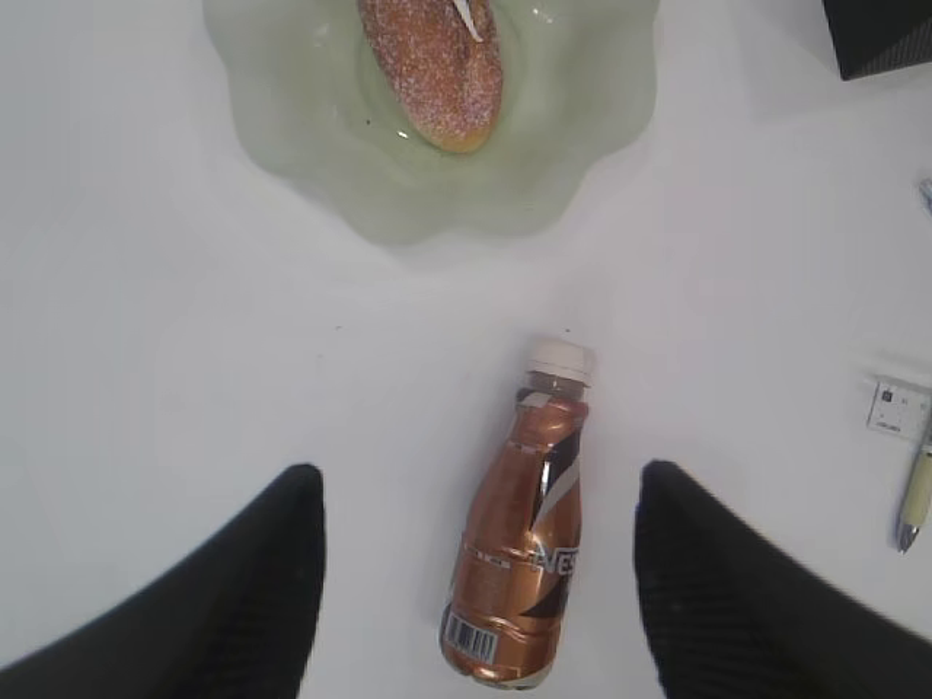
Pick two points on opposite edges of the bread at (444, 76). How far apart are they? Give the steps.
Physical size ~ 5.8 cm
Edges: (385, 76), (503, 76)
Size in pixels = 503 - 385 = 118 px
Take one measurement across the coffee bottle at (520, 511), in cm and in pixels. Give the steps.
Physical size ~ 5.4 cm
Edges: (472, 501), (580, 525)
Size in pixels = sqrt((580 - 472)**2 + (525 - 501)**2) = 111 px
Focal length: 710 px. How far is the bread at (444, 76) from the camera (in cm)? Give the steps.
Distance = focal length * physical size / size in pixels = 710 * 5.8 / 118 = 34.9 cm
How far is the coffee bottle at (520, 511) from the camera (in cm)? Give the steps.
Distance = focal length * physical size / size in pixels = 710 * 5.4 / 111 = 34.5 cm
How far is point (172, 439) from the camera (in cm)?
39.1
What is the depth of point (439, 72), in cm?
34.0
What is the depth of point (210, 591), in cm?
8.0
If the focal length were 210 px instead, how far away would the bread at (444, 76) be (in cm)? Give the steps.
Distance = focal length * physical size / size in pixels = 210 * 5.8 / 118 = 10.3 cm
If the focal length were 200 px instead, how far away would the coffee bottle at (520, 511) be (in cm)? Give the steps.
Distance = focal length * physical size / size in pixels = 200 * 5.4 / 111 = 9.7 cm
